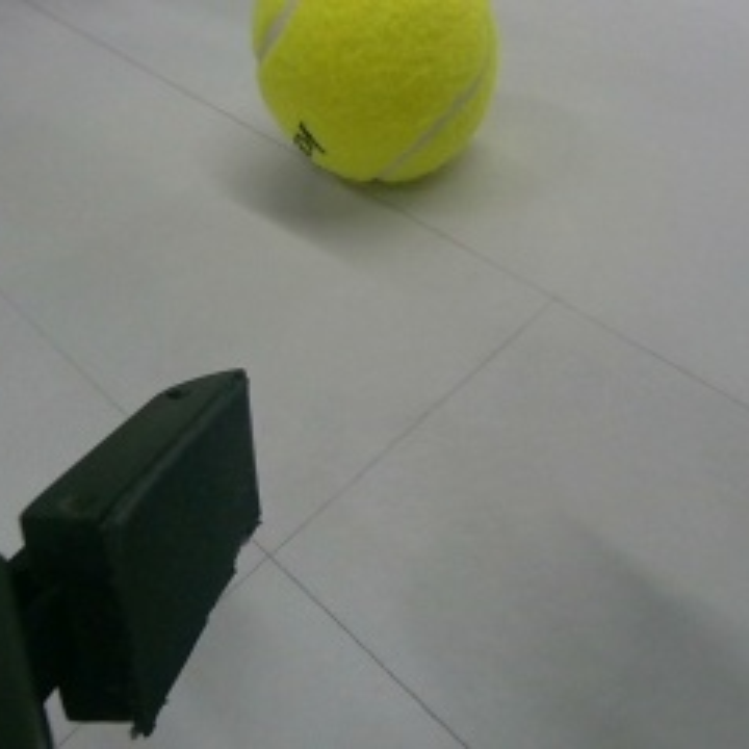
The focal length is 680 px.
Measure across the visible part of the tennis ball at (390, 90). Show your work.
Real size ≈ 5.9 cm
Endpoints: (263, 90), (491, 90)
Size in the image = 491 - 263 = 228 px
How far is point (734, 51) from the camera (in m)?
0.258
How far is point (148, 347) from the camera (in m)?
0.164
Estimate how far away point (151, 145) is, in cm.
21.8
